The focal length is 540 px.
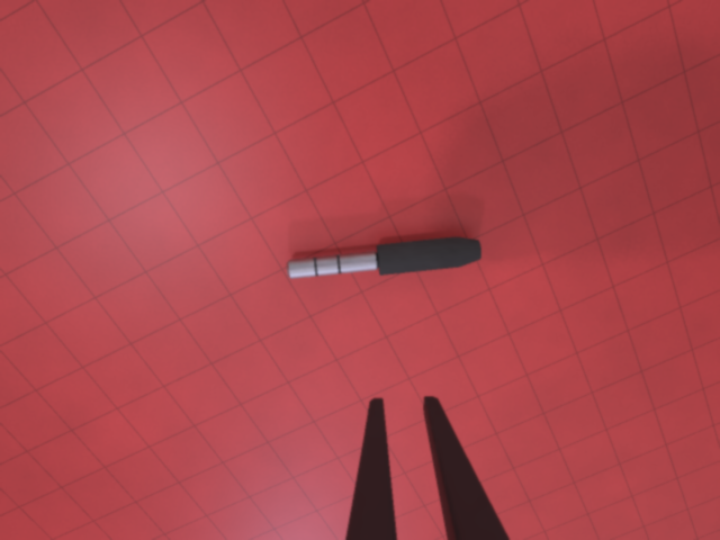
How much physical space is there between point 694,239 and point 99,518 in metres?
0.25

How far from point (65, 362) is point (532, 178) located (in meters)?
0.17

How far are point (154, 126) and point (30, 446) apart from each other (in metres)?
0.13

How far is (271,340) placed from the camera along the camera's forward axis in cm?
19.1

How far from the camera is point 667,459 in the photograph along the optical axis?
224 millimetres

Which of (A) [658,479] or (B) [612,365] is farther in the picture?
(A) [658,479]

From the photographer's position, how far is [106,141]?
0.531 ft

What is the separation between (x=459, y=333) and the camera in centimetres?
19.5

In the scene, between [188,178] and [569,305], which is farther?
[569,305]

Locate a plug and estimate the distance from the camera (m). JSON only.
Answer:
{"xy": [393, 258], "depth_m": 0.171}

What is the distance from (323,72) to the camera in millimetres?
158

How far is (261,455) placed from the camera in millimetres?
210

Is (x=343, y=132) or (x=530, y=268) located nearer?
(x=343, y=132)

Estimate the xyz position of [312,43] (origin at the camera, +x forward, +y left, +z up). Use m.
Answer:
(0.155, 0.014, 0.066)

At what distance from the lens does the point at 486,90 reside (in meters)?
0.16

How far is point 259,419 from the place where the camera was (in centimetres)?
20.3

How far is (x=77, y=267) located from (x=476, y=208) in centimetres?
13.3

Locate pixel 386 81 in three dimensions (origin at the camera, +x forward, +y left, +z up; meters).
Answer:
(0.160, -0.008, 0.056)
